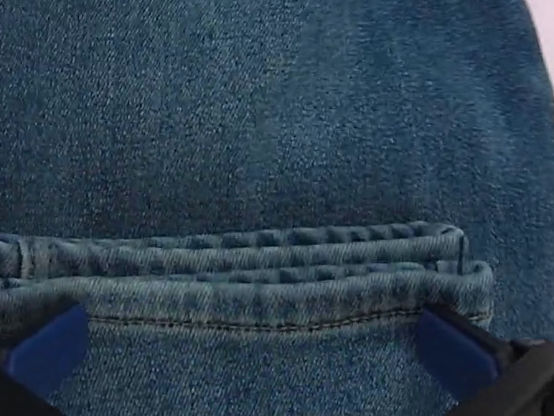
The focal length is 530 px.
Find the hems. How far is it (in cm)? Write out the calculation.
Pixel: (219, 269)
Edges: (210, 234), (211, 326)
Size in pixels = sqrt((211 - 210)^2 + (326 - 234)^2) = 92 px
Physical size ≈ 2.7 cm
Depth = focal length * physical size / size in pixels = 530 * 2.7 / 92 = 15.6 cm
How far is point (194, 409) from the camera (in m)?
0.139
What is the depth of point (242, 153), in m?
0.164
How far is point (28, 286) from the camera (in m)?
0.135
